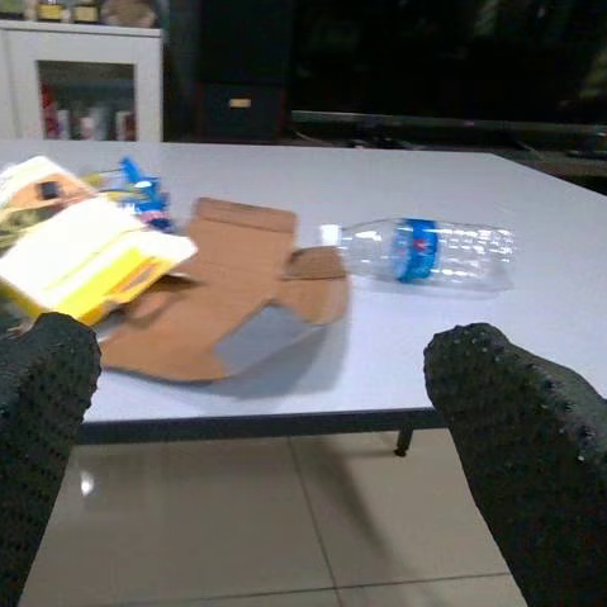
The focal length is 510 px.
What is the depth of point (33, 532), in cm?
7.2
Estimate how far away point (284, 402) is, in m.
0.31
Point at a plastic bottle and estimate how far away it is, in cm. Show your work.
Position in the image: (409, 251)
Opposite edges: (322, 242), (510, 259)
Size in pixels = √((510 − 322)² + (259 − 242)²) = 189 px
Physical size ≈ 16.9 cm
Depth = focal length × physical size ÷ size in pixels = 510 × 16.9 ÷ 189 = 45.6 cm
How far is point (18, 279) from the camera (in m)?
0.36
